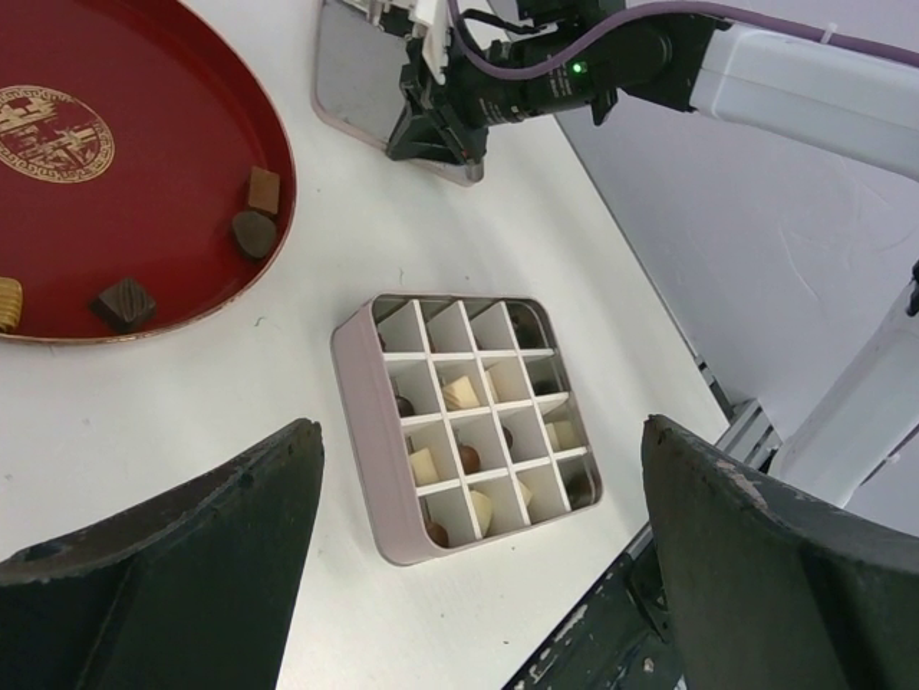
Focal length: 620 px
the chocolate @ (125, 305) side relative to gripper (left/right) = left
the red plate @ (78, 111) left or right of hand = left
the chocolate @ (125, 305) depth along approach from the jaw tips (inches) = 7
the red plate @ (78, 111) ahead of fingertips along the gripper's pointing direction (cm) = 30
